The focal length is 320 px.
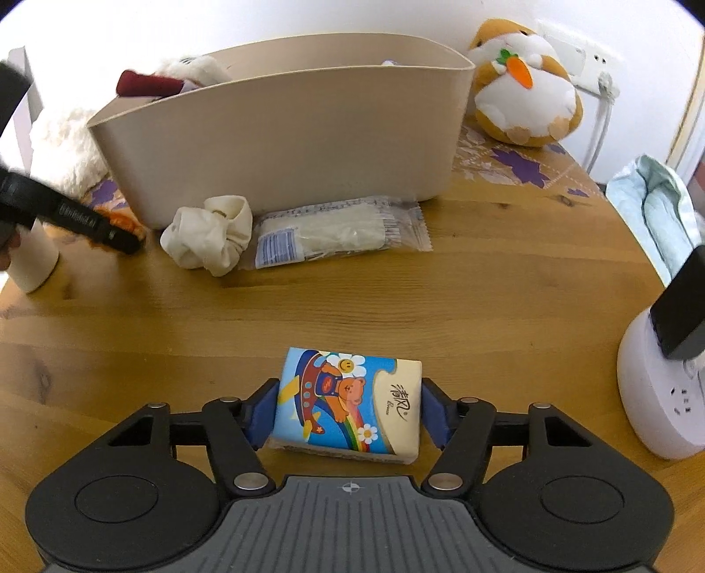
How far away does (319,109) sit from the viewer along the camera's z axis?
0.549 ft

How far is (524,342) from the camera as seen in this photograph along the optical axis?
0.599 ft

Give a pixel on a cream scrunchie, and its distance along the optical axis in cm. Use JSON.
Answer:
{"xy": [212, 234], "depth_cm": 18.0}

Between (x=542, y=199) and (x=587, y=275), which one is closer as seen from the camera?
(x=587, y=275)

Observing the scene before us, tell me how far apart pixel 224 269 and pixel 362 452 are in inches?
5.56

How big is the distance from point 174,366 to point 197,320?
0.03 metres

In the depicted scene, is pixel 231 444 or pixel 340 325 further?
pixel 340 325

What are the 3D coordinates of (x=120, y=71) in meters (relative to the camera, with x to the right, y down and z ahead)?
(-0.339, -0.346, 0.295)

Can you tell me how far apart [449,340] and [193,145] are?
0.20 metres

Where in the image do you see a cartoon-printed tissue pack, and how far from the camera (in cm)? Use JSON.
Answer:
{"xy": [348, 401], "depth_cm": 12.3}

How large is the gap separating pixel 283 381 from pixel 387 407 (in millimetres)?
42

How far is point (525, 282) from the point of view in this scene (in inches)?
8.29

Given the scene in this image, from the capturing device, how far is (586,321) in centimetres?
19.0

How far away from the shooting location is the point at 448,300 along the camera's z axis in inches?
7.94

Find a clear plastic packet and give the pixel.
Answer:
[335, 229]

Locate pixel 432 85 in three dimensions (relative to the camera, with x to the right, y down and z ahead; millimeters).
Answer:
(48, -133, 161)

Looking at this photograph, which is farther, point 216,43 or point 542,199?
point 216,43

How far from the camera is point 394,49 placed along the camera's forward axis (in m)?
0.28

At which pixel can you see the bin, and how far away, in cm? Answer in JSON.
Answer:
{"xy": [282, 146], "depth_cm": 18.5}

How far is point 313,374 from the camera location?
129 mm

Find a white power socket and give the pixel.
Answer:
(657,397)

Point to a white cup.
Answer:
(31,260)

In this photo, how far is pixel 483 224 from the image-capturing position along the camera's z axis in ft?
0.81
